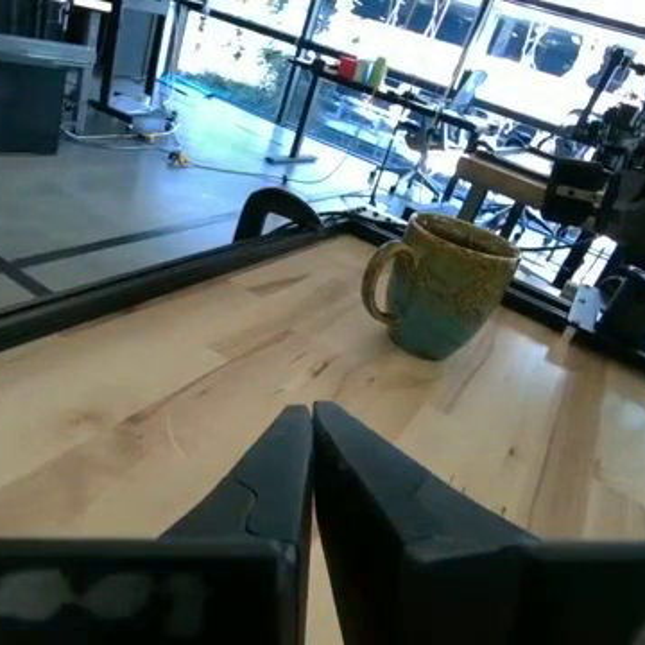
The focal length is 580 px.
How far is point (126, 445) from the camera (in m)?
0.333
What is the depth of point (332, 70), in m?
4.575
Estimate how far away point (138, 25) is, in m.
4.664
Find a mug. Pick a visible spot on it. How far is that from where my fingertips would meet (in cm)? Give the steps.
Where the fingertips would meet: at (317, 430), depth ≈ 11.0 cm
Mug: at (457, 262), depth ≈ 46.8 cm
Forward = object depth − fingertip depth = 46.8 − 11.0 = 35.8 cm
Right of the fingertips ≈ 14.7 cm
Down from the fingertips ≈ -7.3 cm
Distance = √(forward² + right² + down²) = √(35.8² + 14.7² + (-7.3)²) = 39.4 cm
